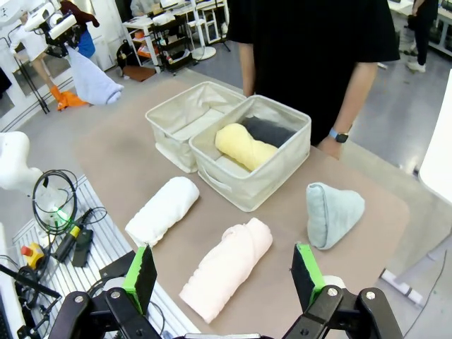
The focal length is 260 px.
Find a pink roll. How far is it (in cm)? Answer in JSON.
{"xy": [227, 268], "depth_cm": 49.7}
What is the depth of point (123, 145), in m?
0.921
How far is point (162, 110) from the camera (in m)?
0.825
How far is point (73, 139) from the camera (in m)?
2.572
